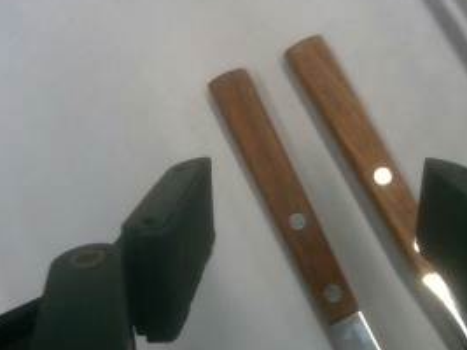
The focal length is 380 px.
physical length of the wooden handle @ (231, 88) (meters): 0.10
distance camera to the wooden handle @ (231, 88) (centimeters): 14
